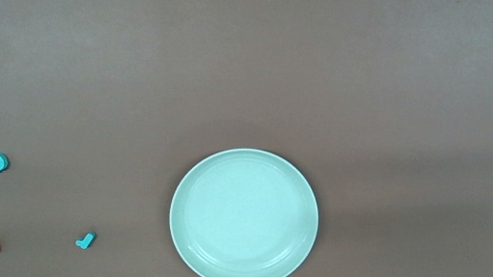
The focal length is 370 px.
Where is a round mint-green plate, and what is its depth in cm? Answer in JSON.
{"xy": [244, 214], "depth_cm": 51.6}
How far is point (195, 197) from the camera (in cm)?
50.6
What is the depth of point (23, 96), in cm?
47.3
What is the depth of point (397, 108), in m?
0.495
